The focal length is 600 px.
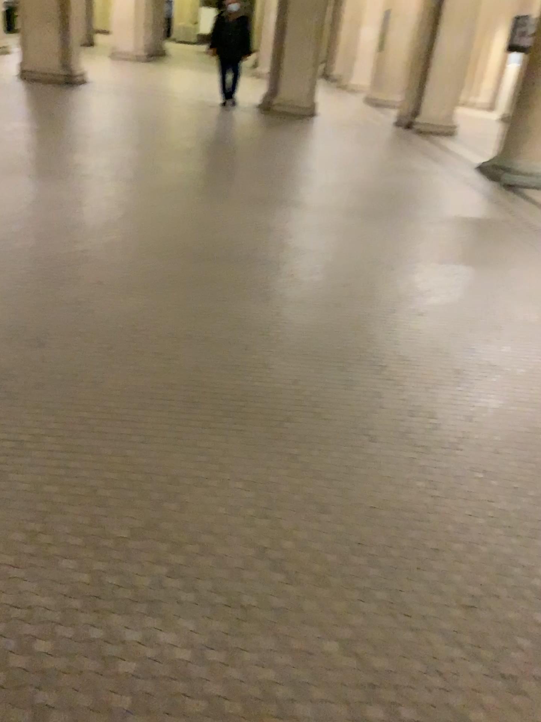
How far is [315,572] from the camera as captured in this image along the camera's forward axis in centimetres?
162

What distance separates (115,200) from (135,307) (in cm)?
182

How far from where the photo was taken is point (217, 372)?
2.48 m

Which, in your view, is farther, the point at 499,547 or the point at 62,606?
the point at 499,547

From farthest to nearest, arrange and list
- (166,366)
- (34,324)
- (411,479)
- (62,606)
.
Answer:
(34,324) > (166,366) > (411,479) > (62,606)

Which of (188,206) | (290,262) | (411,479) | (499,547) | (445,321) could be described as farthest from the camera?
(188,206)

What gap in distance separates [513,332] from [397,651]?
7.28 feet

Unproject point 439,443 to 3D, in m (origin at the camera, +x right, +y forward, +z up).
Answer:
(0.64, 2.24, -0.34)

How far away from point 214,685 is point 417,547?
0.73 meters

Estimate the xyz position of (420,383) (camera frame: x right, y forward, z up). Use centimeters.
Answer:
(66, 262, -13)

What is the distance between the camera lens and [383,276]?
12.3ft

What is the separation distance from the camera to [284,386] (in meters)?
2.45

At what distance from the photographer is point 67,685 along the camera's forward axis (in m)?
1.27

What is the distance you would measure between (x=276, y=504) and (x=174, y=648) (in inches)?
22.3

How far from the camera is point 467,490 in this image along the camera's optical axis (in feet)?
6.62

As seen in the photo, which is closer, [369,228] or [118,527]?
[118,527]

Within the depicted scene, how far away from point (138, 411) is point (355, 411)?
2.73 ft

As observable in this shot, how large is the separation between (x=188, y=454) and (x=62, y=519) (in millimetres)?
466

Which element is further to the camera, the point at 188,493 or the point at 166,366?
the point at 166,366

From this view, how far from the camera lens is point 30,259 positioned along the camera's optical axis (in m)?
3.27

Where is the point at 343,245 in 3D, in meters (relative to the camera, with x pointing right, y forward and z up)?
(0.52, 4.15, 0.75)

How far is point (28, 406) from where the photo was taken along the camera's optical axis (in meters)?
2.12

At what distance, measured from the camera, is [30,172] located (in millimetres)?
4855
